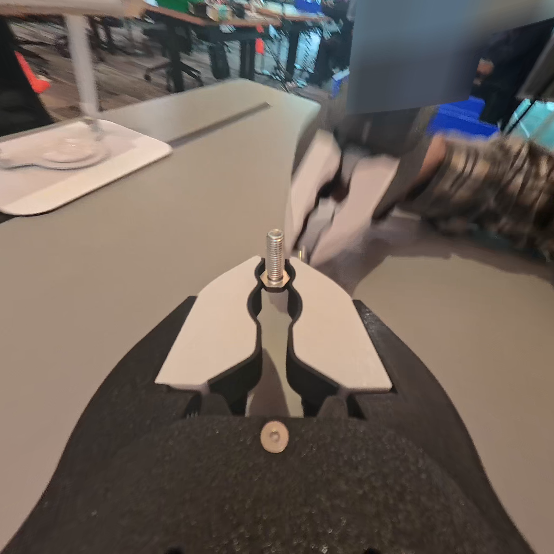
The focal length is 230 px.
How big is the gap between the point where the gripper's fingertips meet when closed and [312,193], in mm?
69

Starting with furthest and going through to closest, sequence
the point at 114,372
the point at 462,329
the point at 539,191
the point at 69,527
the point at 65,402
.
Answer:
the point at 539,191 > the point at 462,329 > the point at 65,402 > the point at 114,372 > the point at 69,527

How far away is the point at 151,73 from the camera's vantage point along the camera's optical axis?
2.92 meters

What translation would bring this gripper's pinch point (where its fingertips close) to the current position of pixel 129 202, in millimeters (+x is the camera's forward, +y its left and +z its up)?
(137, 178, 81)

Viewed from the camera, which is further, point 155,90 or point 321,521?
point 155,90

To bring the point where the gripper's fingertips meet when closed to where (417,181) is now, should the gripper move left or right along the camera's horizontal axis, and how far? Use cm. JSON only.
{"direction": "right", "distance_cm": 15.2}

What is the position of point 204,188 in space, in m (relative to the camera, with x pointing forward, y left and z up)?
(0.322, 0.101, 0.123)

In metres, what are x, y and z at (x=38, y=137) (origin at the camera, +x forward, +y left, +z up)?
(0.330, 0.338, 0.198)

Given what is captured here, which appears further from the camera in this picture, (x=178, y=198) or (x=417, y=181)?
(x=178, y=198)

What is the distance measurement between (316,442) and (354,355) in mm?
30

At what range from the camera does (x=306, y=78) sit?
3764 millimetres

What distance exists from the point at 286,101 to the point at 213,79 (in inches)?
135.02

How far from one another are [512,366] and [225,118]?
597 mm

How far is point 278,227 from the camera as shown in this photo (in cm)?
29.2

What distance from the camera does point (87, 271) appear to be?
21.3 cm

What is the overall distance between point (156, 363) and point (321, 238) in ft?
0.45

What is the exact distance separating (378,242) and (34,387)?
34.7 centimetres

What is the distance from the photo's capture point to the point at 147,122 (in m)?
0.42

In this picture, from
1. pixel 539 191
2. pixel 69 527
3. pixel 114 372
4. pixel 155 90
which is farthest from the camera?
pixel 155 90

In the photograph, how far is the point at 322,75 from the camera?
3664 mm

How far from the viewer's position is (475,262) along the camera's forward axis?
304 millimetres

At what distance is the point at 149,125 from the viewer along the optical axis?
418 millimetres

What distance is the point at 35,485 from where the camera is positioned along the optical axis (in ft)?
0.41

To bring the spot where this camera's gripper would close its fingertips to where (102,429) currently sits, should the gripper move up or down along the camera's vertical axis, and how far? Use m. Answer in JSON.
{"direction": "down", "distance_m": 0.045}

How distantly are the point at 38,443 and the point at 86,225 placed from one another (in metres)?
0.20

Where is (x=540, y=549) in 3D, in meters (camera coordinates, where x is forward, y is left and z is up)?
(0.139, -0.157, -0.163)

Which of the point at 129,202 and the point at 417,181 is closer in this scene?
the point at 417,181
